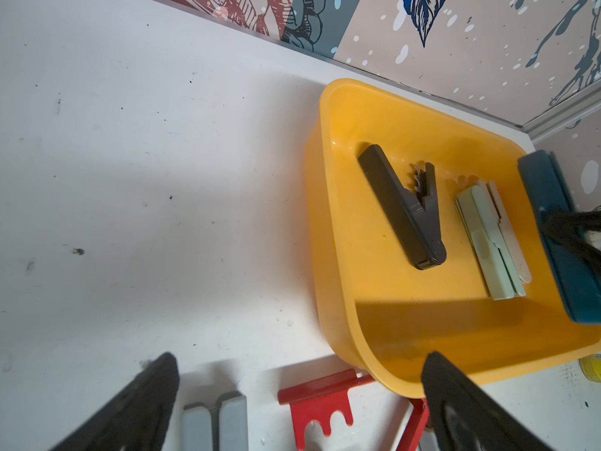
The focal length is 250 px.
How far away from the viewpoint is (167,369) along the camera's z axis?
8.9cm

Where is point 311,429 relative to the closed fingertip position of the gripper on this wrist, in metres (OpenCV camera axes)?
(0.009, 0.093, 0.094)

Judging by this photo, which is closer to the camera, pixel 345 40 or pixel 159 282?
pixel 159 282

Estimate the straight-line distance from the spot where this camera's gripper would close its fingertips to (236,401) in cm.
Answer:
8.6

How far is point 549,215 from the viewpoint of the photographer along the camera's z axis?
22.5 centimetres

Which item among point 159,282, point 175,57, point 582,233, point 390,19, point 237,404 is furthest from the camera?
point 390,19

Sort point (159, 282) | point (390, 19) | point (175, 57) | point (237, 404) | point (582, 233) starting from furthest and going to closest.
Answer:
point (390, 19)
point (175, 57)
point (582, 233)
point (159, 282)
point (237, 404)

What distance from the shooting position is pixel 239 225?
220 millimetres

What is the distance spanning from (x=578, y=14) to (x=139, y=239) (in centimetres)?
67.9

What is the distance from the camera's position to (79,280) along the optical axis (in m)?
0.16

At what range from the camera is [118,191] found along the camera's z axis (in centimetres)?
18.9

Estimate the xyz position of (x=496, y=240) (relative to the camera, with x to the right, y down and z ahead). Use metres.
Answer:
(0.252, 0.018, 0.326)

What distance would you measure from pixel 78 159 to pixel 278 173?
15.9cm

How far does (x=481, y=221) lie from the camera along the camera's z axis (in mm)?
331

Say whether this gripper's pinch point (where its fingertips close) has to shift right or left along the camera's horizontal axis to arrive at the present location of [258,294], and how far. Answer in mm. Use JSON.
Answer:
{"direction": "left", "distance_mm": 34}

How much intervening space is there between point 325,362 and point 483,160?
34.3 cm

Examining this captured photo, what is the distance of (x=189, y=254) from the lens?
195mm

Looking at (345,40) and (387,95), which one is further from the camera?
(345,40)

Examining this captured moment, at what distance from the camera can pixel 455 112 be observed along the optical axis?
1.537 feet

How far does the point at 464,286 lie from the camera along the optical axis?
0.31 metres

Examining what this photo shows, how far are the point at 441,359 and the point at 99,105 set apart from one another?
0.28 metres

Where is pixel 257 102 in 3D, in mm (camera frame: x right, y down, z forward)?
(-47, -127, 275)

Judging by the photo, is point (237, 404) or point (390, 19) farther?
point (390, 19)

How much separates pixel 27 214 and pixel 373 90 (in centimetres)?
28.6

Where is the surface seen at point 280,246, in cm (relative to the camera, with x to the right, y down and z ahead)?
(-1.8, 1.8, 22.9)

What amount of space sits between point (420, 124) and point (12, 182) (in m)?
0.36

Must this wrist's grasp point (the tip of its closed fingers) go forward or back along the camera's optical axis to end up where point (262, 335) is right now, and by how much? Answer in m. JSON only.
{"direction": "forward", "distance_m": 0.102}
